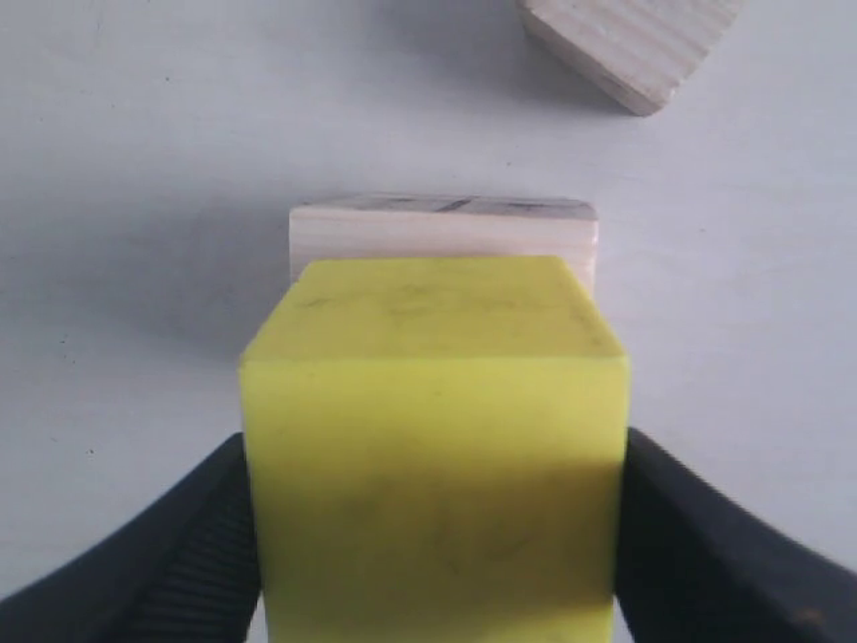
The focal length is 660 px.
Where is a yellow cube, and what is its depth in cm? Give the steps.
Pixel: (435, 402)
Opposite edges: (248, 450), (624, 450)
Size in pixels = 624 - 248 = 376 px
Physical size ~ 5.5 cm
Depth = focal length * physical size / size in pixels = 660 * 5.5 / 376 = 9.7 cm
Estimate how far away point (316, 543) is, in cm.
10.3
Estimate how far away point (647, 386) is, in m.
0.24
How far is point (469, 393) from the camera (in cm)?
9.4
